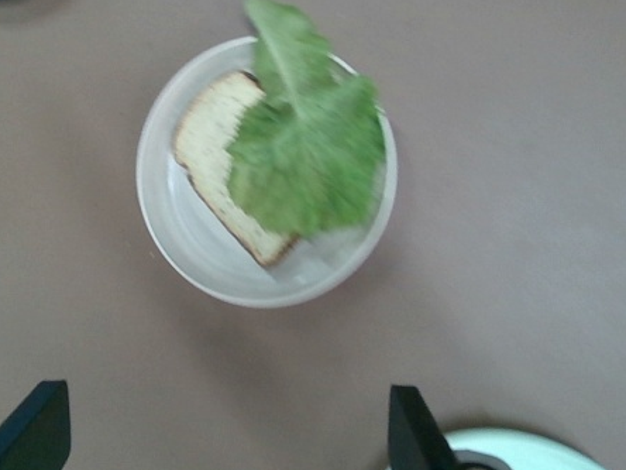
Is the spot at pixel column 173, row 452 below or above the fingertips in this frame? below
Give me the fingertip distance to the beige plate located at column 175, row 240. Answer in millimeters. 271 mm
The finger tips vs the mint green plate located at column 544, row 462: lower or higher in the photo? higher
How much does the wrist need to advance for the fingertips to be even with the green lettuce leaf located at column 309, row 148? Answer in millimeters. 193 mm
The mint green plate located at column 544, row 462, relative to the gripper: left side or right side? right
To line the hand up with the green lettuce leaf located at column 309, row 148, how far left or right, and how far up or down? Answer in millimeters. 38 mm to the right, 70 mm up
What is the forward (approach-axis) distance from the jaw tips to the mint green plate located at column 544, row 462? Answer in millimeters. 165 mm
